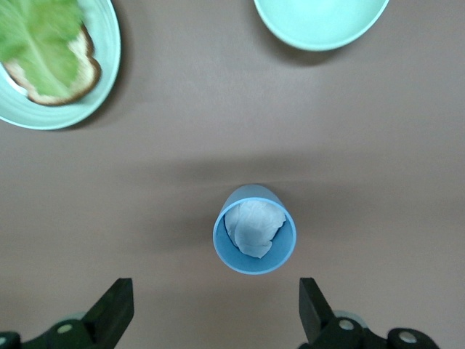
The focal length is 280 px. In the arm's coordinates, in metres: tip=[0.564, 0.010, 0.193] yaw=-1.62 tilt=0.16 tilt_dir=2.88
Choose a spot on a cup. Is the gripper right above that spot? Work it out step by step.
Cup: pixel (243, 263)
Where the gripper would land: (229, 204)
Error right in the picture ~ 0.015 m
Error up in the picture ~ -0.060 m
Picture right, in the arm's axes = (cos(yaw), sin(yaw)) = (cos(-1.62), sin(-1.62)) = (-0.049, -0.999)
Picture up, in the arm's axes = (-sin(yaw), cos(yaw)) = (0.999, -0.049)
Move = error right * picture right + error up * picture up = 0.015 * (-0.049, -0.999) + (-0.060) * (0.999, -0.049) = (-0.061, -0.012) m
New position = tip + move = (0.564, 0.010) + (-0.061, -0.012) = (0.503, -0.002) m
Length of the move = sqrt((-0.061)**2 + (-0.012)**2) = 0.062 m
Lined up (within 0.02 m)? 0.062 >= 0.02, so no
